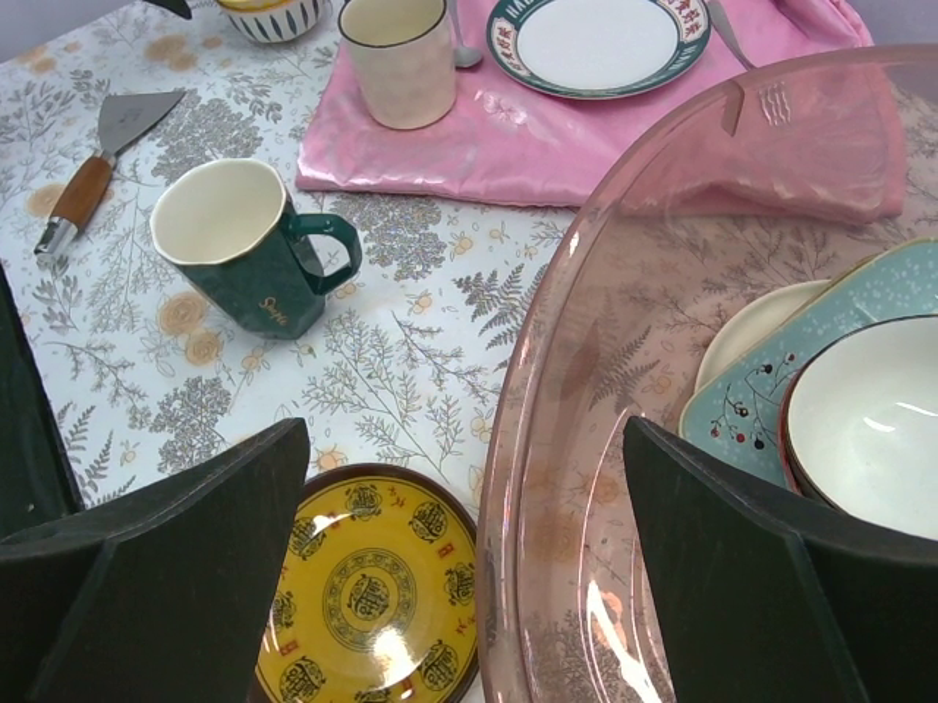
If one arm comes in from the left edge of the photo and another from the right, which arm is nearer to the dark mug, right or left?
Left.

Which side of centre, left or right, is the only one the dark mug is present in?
Left.

